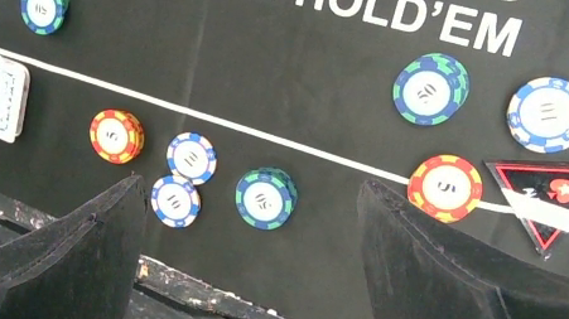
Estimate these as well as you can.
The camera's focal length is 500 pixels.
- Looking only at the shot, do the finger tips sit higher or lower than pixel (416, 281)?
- Higher.
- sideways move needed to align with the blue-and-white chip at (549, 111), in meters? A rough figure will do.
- 0.17 meters right.
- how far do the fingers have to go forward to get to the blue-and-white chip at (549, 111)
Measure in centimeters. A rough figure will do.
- 11 centimeters.
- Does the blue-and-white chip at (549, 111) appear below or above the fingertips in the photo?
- Above.
